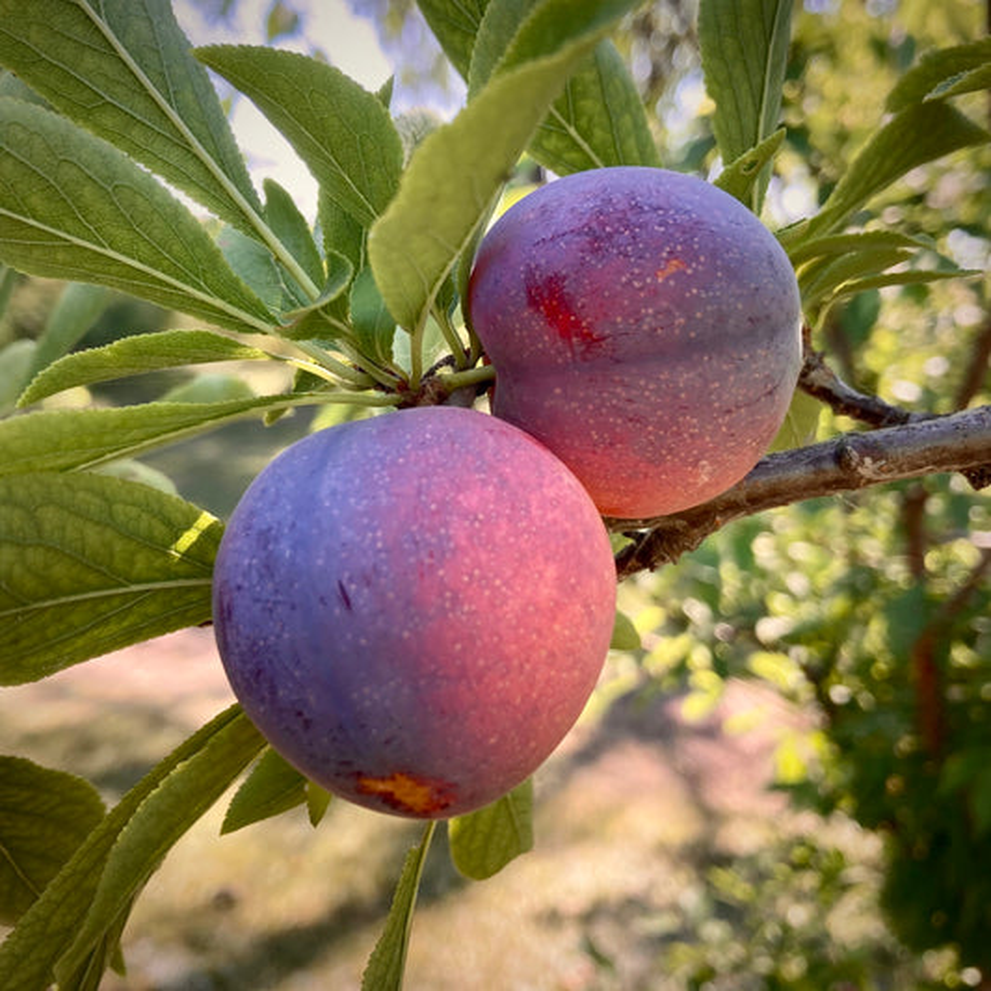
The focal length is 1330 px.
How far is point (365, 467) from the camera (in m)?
0.152
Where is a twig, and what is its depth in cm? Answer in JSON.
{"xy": [846, 393], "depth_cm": 21.7}
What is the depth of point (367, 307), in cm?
17.9
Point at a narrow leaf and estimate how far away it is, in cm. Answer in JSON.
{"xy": [162, 828], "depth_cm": 16.4}
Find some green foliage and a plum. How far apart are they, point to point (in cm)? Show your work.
Green foliage: pixel (136, 359), depth ≈ 17.3 cm
Plum: pixel (415, 608), depth ≈ 14.6 cm
Offset across the image ≈ 4.9 cm
Depth offset = 17.3 - 14.6 = 2.7 cm
Total distance = sqrt(offset across the image^2 + depth offset^2) = sqrt(4.9^2 + 2.7^2) = 5.6 cm
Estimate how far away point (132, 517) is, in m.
0.172
